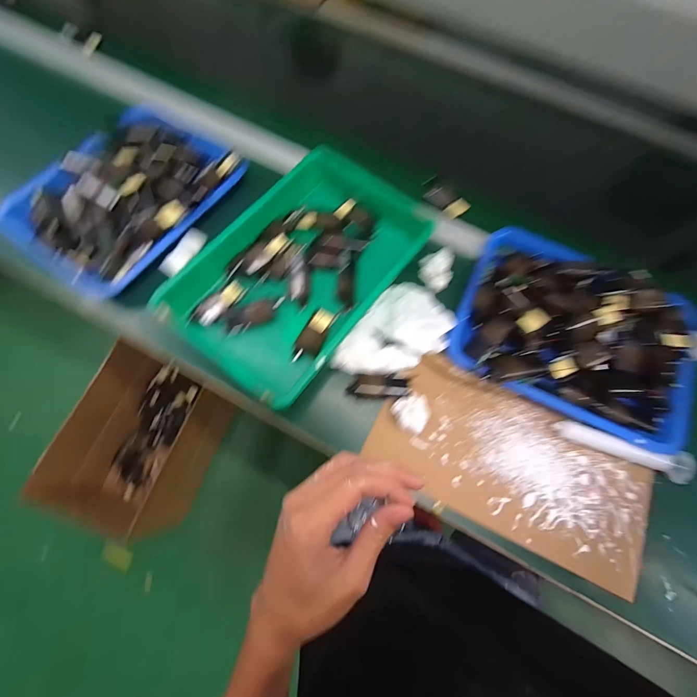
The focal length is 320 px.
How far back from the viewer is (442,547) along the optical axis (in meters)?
0.53

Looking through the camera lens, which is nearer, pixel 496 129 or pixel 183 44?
pixel 496 129

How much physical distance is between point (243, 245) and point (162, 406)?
34.86 inches

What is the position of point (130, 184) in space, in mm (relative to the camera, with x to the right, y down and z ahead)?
(-356, -267, 514)

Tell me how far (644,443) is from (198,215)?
0.73 m

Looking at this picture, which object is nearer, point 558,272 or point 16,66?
point 558,272

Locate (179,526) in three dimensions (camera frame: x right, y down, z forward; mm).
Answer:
(-579, 613, 1082)

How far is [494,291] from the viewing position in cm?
48.3

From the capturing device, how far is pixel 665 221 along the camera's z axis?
93.8 centimetres

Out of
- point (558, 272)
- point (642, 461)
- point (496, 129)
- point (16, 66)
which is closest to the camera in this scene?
point (642, 461)

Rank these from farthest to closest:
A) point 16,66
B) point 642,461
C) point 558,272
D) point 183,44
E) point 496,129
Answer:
1. point 183,44
2. point 496,129
3. point 16,66
4. point 558,272
5. point 642,461

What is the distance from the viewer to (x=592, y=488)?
1.389ft

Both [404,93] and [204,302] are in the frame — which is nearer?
[204,302]

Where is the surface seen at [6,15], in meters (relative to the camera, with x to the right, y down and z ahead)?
(-0.790, -0.770, 0.729)

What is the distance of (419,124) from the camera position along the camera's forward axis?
120.5 cm

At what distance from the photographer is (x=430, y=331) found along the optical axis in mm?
464

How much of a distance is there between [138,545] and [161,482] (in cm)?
29.6

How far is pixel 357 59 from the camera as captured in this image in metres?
1.23

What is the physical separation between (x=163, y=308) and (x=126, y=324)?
117 millimetres

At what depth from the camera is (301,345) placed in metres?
0.47

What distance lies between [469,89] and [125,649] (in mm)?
2000

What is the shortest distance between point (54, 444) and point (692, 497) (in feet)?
4.63

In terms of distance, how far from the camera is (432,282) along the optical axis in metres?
0.52
